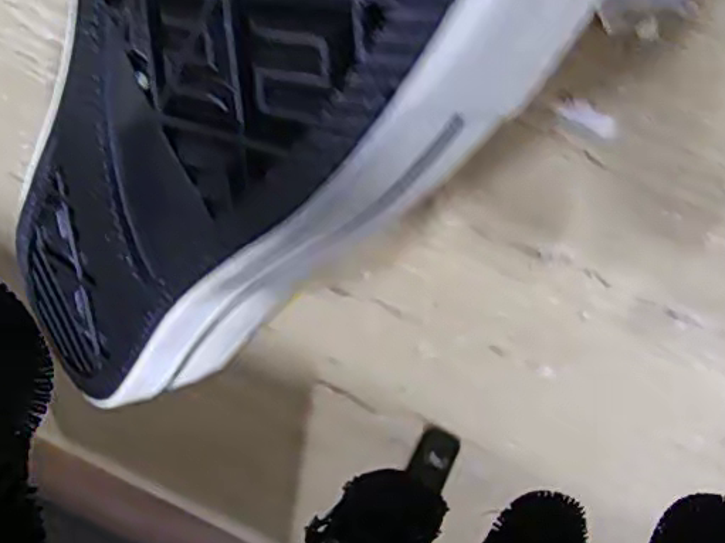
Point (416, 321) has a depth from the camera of 238 mm.
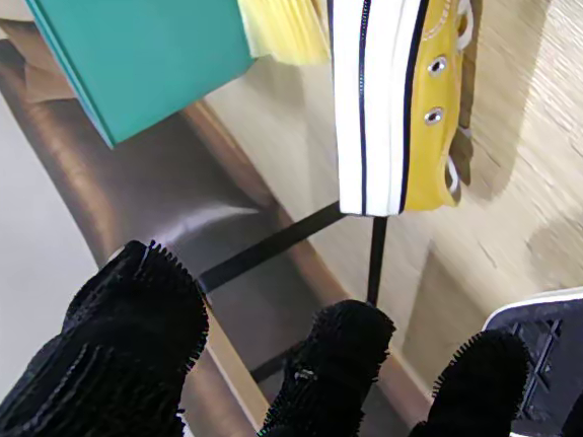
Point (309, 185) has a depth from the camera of 540 mm.
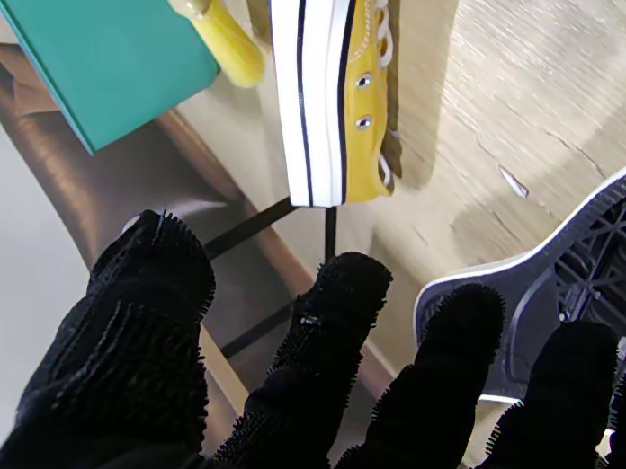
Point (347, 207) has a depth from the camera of 414 mm.
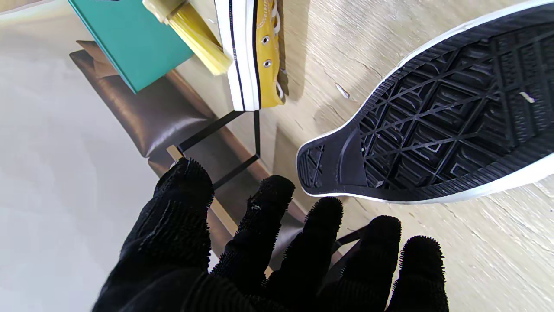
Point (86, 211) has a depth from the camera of 490 mm.
